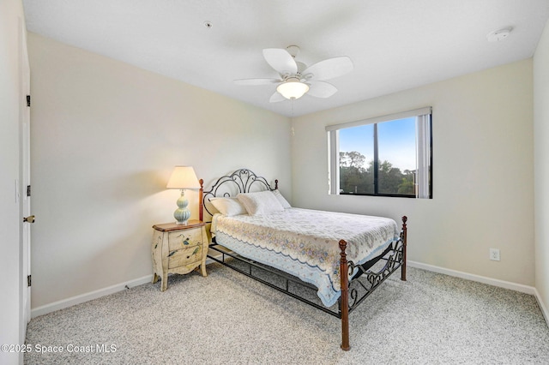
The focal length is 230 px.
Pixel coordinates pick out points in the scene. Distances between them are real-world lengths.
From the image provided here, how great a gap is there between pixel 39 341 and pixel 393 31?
381 cm

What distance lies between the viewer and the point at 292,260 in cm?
219

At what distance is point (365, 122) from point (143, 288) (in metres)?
3.76

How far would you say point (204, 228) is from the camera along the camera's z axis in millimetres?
2967

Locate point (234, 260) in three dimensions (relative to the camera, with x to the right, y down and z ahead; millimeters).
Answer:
(-605, 1178, 3555)

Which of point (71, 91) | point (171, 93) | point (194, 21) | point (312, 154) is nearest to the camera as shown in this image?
point (194, 21)

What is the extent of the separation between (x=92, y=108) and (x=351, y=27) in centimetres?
263

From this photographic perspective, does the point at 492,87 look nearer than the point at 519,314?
No

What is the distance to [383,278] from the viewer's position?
238 centimetres

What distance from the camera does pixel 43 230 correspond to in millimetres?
2143

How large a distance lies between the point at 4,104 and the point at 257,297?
2.35 metres

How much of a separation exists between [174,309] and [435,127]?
373cm

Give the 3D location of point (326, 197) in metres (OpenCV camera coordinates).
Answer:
(0.94, 0.27, 4.22)

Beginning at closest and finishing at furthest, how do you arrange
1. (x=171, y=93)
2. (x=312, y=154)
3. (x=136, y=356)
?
(x=136, y=356)
(x=171, y=93)
(x=312, y=154)

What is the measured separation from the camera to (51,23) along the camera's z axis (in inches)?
78.3

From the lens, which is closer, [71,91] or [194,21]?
[194,21]

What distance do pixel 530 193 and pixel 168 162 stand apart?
412 cm

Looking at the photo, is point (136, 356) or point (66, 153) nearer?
point (136, 356)

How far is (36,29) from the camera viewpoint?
2.06m

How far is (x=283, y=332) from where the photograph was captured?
191 centimetres

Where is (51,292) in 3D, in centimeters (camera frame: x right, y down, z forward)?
(-207, 103, 218)

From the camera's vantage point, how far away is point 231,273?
3076 millimetres

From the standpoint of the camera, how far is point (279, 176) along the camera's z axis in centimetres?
454
